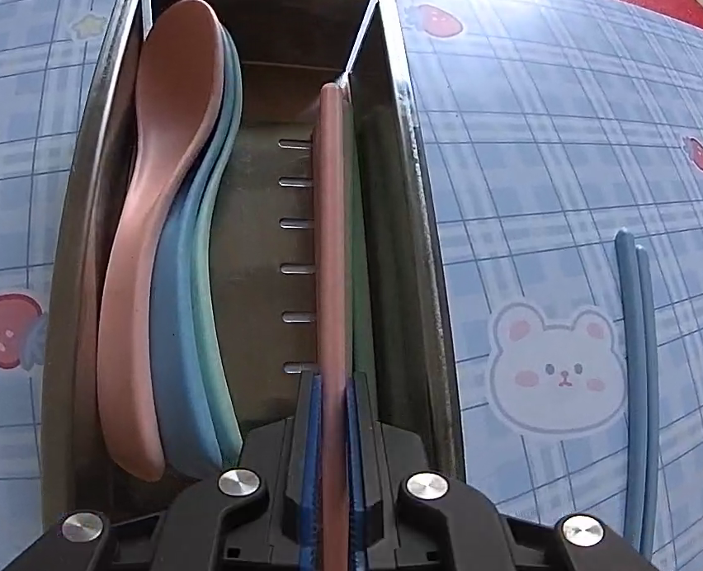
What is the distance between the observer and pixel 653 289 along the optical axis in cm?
20.3

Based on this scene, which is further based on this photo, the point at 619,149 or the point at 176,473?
the point at 619,149

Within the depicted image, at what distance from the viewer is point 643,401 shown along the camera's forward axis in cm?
17.5

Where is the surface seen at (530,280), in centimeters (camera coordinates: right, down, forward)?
(6.8, -0.1, 18.5)

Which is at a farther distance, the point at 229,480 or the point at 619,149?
the point at 619,149

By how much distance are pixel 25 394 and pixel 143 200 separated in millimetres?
70

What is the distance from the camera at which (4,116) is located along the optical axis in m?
0.152

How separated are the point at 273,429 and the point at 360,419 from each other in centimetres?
1.8

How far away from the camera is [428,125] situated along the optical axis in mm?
198

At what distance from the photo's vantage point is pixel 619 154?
22.6 centimetres

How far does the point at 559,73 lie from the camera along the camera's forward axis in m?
0.234

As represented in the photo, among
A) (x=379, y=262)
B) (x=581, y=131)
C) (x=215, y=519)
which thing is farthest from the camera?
(x=581, y=131)

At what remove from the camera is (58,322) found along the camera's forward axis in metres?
0.101

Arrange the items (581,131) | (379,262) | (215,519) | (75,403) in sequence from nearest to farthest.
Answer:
(215,519) < (75,403) < (379,262) < (581,131)

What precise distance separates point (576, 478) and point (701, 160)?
0.214 meters

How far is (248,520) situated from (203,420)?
1.93 inches

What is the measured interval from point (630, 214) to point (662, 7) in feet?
0.830

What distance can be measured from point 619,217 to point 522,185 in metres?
0.054

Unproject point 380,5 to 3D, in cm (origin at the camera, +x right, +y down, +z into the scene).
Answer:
(1.1, -9.8, 15.9)

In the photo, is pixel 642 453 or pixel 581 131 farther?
pixel 581 131

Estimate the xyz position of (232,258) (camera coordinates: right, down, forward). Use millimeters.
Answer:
(-38, -8, 158)

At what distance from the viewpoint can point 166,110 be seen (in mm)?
138

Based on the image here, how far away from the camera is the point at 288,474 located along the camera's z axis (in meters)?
0.085
